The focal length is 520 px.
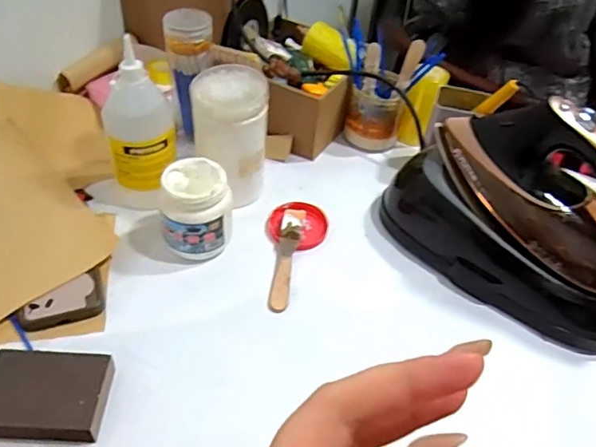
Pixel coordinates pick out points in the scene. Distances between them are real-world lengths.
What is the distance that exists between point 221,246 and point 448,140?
0.908 feet

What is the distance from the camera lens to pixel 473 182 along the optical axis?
0.546m

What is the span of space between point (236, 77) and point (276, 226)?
176 mm

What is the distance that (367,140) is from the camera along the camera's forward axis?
2.452 feet

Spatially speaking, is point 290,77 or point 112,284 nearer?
point 112,284

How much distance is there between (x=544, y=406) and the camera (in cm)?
52.3

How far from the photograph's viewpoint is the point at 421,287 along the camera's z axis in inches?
22.69

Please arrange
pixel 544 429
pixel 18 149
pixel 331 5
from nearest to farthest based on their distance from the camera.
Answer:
pixel 544 429
pixel 18 149
pixel 331 5

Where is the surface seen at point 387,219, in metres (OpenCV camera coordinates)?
(0.110, -0.005, 0.635)

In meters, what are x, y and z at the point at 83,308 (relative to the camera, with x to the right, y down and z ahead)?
(-0.214, 0.084, 0.515)

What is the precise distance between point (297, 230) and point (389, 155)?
0.228m

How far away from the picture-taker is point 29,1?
694 millimetres

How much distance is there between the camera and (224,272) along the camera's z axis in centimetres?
56.6

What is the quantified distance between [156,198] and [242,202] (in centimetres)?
11.8

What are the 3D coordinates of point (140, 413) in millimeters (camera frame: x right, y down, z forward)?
(-138, 167, 456)

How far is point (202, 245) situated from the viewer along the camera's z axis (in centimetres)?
55.5

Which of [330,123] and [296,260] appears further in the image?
[330,123]

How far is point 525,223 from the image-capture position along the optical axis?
20.69 inches

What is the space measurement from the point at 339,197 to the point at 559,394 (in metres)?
0.333

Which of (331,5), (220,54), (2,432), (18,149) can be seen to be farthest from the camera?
(331,5)

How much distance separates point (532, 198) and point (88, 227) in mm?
487

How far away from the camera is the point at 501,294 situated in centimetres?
55.5

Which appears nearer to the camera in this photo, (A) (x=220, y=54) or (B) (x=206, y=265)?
(B) (x=206, y=265)
